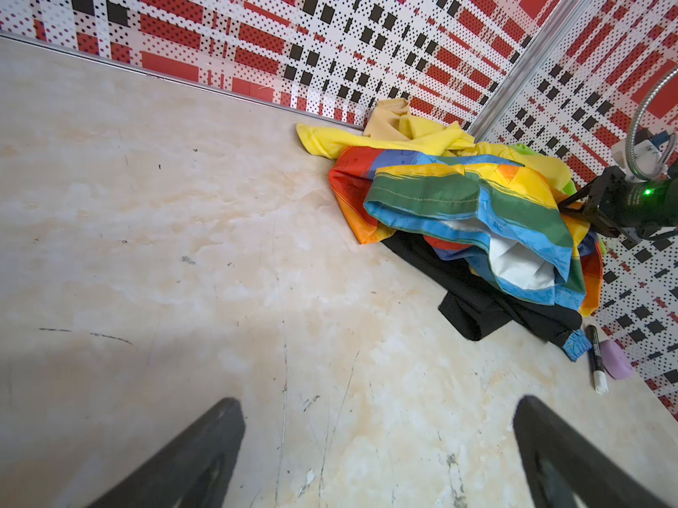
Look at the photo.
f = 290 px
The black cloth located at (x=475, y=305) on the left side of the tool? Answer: No.
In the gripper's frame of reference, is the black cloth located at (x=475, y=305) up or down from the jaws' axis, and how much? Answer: 14.5 centimetres down.
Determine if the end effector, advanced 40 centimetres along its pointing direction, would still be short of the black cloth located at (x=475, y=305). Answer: No.
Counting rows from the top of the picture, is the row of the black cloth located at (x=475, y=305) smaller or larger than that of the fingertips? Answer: Smaller.
